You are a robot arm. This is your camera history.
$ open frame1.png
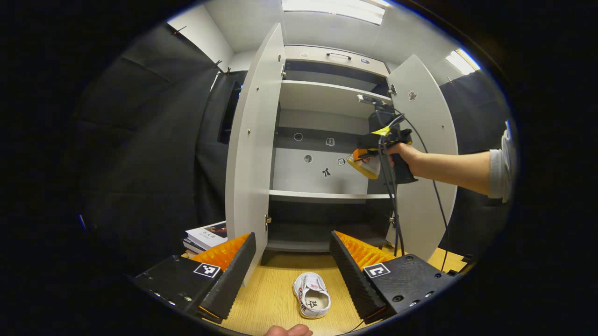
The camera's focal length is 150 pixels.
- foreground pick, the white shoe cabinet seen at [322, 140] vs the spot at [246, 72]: the white shoe cabinet seen at [322, 140]
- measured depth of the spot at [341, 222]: 707 mm
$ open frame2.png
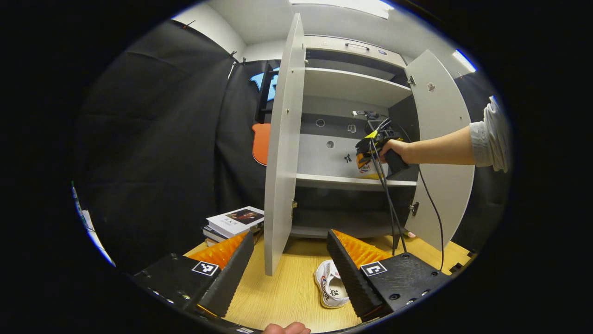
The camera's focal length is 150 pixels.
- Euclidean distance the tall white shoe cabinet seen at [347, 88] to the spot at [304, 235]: 707 mm
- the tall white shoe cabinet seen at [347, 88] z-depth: 558 mm
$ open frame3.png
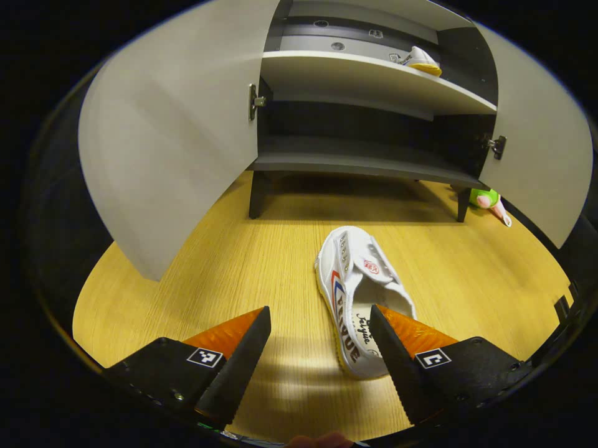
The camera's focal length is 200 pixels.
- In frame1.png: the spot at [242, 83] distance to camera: 974 mm
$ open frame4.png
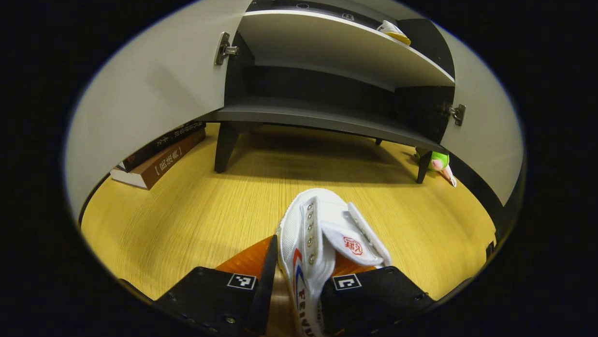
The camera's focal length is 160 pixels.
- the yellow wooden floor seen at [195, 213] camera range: 178 mm
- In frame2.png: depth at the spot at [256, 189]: 843 mm
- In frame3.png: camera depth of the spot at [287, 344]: 188 mm
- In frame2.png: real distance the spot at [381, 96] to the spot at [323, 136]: 389 mm
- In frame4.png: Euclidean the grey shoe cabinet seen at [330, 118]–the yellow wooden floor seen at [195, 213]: 247 mm
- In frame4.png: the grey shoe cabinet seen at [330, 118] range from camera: 201 mm
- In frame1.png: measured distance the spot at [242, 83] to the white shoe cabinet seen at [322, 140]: 901 mm
